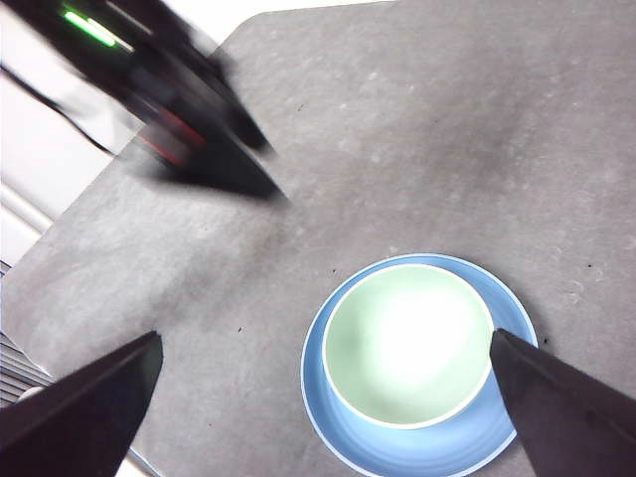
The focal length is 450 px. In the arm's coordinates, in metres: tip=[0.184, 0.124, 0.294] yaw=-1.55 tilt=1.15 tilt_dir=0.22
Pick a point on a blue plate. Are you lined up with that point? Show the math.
Blue plate: at (460, 444)
Going straight down, the gripper lands: below the picture
Gap right in the picture ≈ -0.006 m
Gap up in the picture ≈ 0.054 m
Picture right, in the arm's axes = (cos(yaw), sin(yaw)) = (cos(-1.55), sin(-1.55)) = (0.021, -1.000)
Picture up, in the arm's axes = (-sin(yaw), cos(yaw)) = (1.000, 0.021)
Move = gap right * picture right + gap up * picture up = -0.006 * (0.021, -1.000) + 0.054 * (1.000, 0.021) = (0.054, 0.007) m
New position = tip + move = (0.184, 0.124) + (0.054, 0.007) = (0.238, 0.131) m
Distance to move = sqrt(0.054^2 + 0.007^2) = 0.054 m
Lined up (within 0.02 m)? 0.054 >= 0.02, so no
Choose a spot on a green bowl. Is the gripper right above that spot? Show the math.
Green bowl: at (407, 338)
Going straight down, the gripper lands: below the picture
Gap right in the picture ≈ -0.034 m
Gap up in the picture ≈ 0.150 m
Picture right, in the arm's axes = (cos(yaw), sin(yaw)) = (cos(-1.55), sin(-1.55)) = (0.021, -1.000)
Picture up, in the arm's axes = (-sin(yaw), cos(yaw)) = (1.000, 0.021)
Move = gap right * picture right + gap up * picture up = -0.034 * (0.021, -1.000) + 0.150 * (1.000, 0.021) = (0.149, 0.037) m
New position = tip + move = (0.184, 0.124) + (0.149, 0.037) = (0.333, 0.161) m
Distance to move = sqrt(0.149^2 + 0.037^2) = 0.154 m
Lined up (within 0.02 m)? 0.154 >= 0.02, so no
